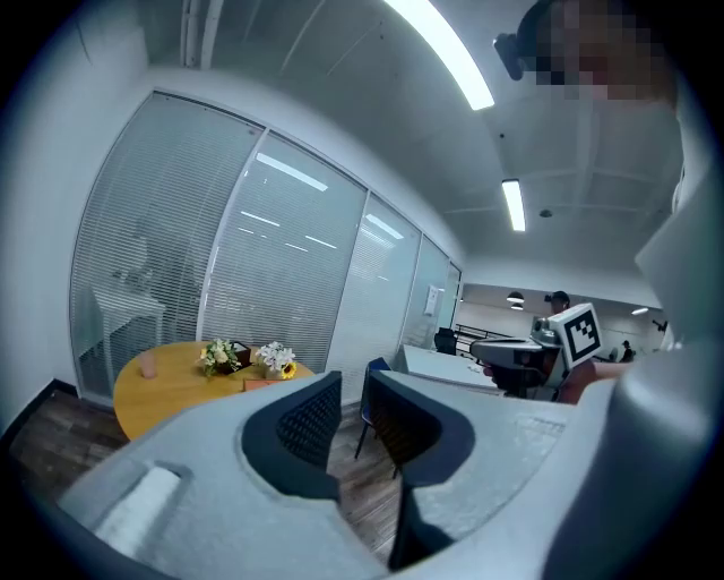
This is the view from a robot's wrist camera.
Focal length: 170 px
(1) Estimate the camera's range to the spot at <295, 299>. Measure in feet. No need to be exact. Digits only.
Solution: 4
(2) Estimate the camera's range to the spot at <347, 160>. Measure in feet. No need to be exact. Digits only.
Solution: 5
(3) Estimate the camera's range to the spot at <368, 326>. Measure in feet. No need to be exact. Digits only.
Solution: 6
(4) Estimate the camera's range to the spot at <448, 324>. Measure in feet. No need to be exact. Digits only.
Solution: 11
